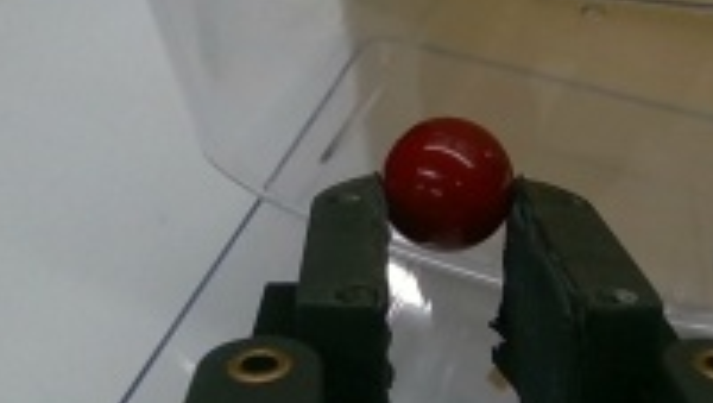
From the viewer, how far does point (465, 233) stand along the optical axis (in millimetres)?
110

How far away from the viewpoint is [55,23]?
0.399 metres

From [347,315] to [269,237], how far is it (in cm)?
20.9

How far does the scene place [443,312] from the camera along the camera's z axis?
250 mm

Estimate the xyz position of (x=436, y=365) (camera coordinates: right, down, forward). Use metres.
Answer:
(0.025, 0.050, 0.238)

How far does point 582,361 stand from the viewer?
0.244 ft

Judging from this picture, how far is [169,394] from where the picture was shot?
0.245m

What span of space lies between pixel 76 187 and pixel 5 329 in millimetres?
67

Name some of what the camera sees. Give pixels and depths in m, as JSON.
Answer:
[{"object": "small glossy red ball", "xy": [447, 183], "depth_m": 0.106}]

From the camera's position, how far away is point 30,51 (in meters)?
0.385

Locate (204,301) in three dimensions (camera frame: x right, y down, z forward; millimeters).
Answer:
(-51, 34, 267)

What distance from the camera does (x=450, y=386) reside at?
232 mm

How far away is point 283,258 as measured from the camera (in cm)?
27.4
